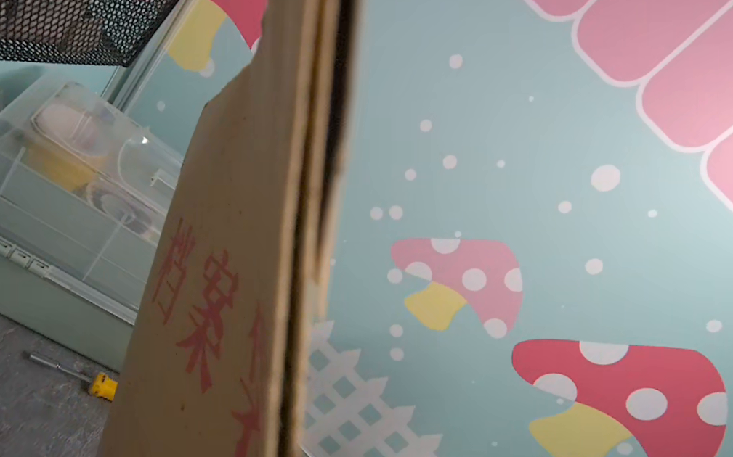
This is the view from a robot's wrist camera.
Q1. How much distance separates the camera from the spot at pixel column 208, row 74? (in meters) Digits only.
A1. 0.724

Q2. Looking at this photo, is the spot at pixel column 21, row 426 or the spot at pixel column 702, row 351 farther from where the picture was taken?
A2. spot at pixel column 702, row 351

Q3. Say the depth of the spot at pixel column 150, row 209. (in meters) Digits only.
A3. 0.496

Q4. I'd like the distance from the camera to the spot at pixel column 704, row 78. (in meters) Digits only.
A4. 0.660

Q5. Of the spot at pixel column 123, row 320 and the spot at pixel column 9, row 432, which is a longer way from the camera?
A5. spot at pixel column 123, row 320

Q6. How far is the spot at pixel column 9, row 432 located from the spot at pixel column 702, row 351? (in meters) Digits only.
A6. 0.835

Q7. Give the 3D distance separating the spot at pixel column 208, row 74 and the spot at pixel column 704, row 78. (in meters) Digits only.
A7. 0.617

